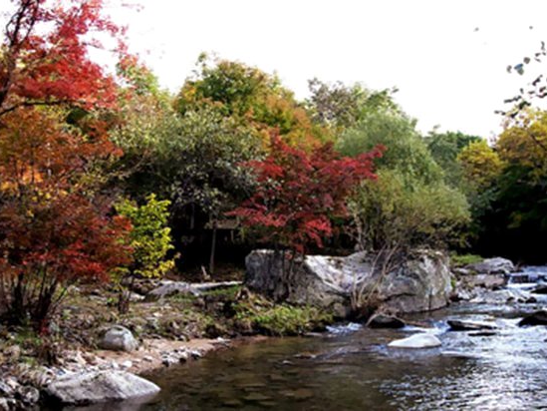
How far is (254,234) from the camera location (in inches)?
643

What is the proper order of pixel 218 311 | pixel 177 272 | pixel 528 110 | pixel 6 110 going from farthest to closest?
1. pixel 528 110
2. pixel 177 272
3. pixel 218 311
4. pixel 6 110

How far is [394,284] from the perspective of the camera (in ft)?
54.9

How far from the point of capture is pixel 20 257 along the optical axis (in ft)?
29.3

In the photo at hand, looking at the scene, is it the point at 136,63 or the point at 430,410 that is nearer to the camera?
the point at 430,410

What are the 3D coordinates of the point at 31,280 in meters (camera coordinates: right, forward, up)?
(-3.90, 9.74, -1.21)

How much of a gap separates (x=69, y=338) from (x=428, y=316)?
32.1 ft

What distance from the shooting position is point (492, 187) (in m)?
39.0

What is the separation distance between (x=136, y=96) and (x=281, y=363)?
18.7 metres

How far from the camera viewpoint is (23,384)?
714 centimetres

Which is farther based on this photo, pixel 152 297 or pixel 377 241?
pixel 377 241

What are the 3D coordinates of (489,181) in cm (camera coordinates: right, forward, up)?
(1412, 3940, 159)

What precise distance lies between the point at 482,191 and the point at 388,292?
24004 millimetres

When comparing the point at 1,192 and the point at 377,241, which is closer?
the point at 1,192

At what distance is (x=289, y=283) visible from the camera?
618 inches

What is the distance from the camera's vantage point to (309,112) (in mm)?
36432

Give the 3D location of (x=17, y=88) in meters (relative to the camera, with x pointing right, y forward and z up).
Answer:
(-4.11, 9.71, 1.88)

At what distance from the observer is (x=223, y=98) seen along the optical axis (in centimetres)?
2951

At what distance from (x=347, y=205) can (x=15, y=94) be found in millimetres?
10099

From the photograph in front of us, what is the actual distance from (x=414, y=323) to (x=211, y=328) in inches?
200

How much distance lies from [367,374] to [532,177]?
28.1 m

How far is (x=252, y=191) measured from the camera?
2141 centimetres

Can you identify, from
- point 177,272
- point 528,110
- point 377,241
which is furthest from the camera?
point 528,110
